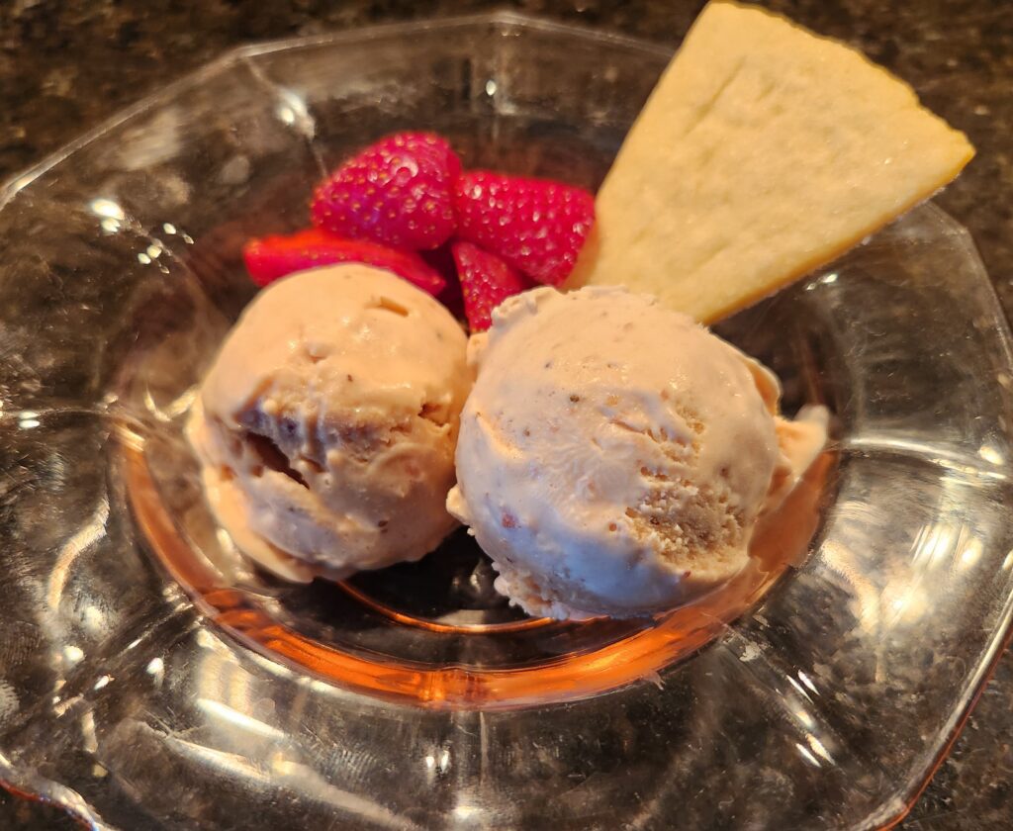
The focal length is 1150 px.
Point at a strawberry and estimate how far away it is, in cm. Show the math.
Location: (328, 252)
Edge pixels: (243, 250), (446, 281)
Apparent size = sqrt((446 - 243)^2 + (281 - 250)^2) = 205 px
Actual size ≈ 3.7 cm
Depth = focal length * actual size / apparent size = 1150 * 3.7 / 205 = 20.8 cm
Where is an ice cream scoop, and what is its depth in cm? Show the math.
Location: (618, 452)
Edge pixels: (463, 424), (791, 486)
Apparent size = sqrt((791 - 463)^2 + (486 - 424)^2) = 334 px
Actual size ≈ 5.0 cm
Depth = focal length * actual size / apparent size = 1150 * 5.0 / 334 = 17.2 cm
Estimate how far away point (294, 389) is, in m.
0.181
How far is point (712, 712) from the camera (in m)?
0.173
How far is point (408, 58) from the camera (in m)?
0.230
